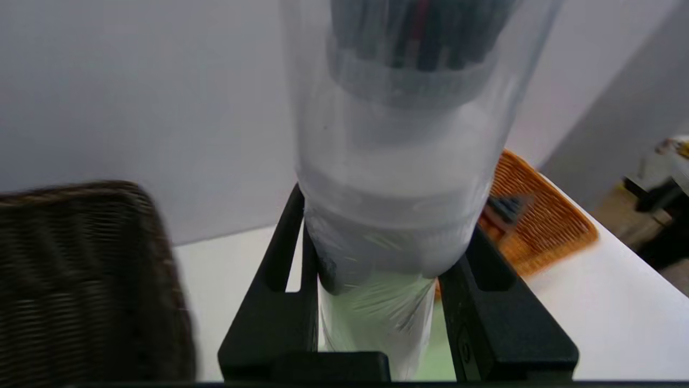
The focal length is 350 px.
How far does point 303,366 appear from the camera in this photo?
79 mm

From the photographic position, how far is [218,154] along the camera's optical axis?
327 mm

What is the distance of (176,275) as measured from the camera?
0.25m

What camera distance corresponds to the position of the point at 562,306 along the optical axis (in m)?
0.46

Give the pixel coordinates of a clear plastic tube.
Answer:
(401,161)

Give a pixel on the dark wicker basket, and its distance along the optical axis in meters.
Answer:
(86, 279), 0.318 meters

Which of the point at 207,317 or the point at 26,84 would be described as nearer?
the point at 26,84

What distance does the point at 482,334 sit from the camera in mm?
89

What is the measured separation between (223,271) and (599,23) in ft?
1.92

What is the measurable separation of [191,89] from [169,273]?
0.14 meters

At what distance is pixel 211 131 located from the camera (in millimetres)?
306

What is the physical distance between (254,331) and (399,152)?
0.197 ft

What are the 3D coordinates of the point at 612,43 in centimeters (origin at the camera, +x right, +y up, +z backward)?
(40.4, 23.0, -51.6)

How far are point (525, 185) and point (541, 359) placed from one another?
1.644ft

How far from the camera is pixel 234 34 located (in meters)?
0.26

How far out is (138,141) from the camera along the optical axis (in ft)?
0.92

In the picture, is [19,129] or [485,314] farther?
[19,129]

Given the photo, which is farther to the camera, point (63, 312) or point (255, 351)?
point (63, 312)

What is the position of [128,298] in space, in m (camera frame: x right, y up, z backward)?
(-0.200, -0.095, -0.320)
